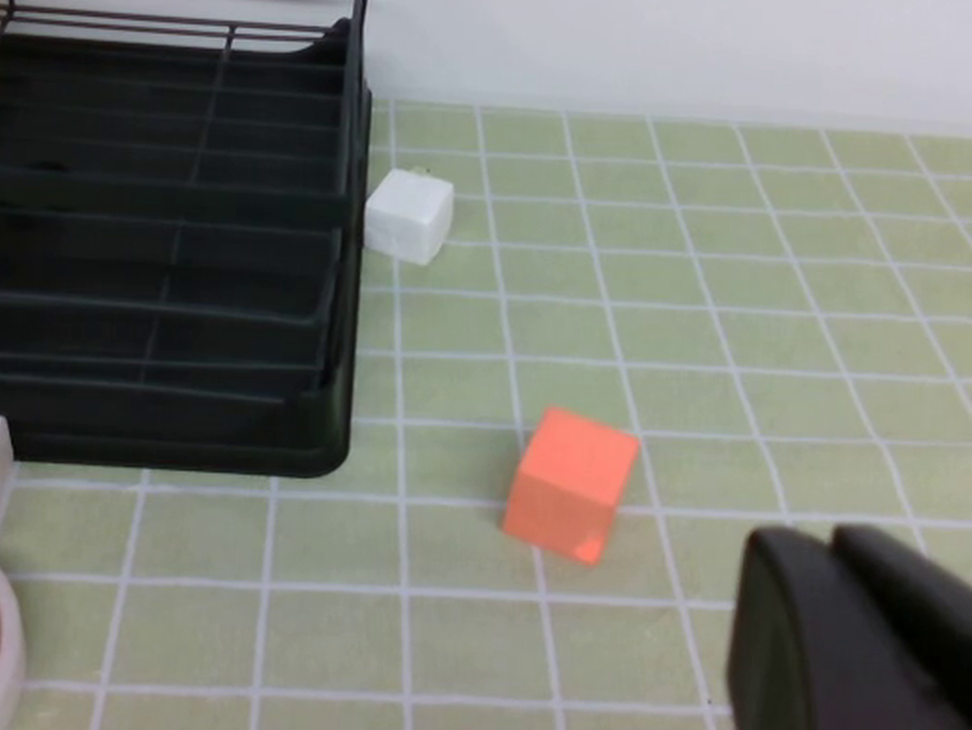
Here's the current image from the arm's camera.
the orange cube at [571, 481] - width (centimetres) ... 4
estimated depth of the orange cube at [571, 481] (centimetres) ... 40
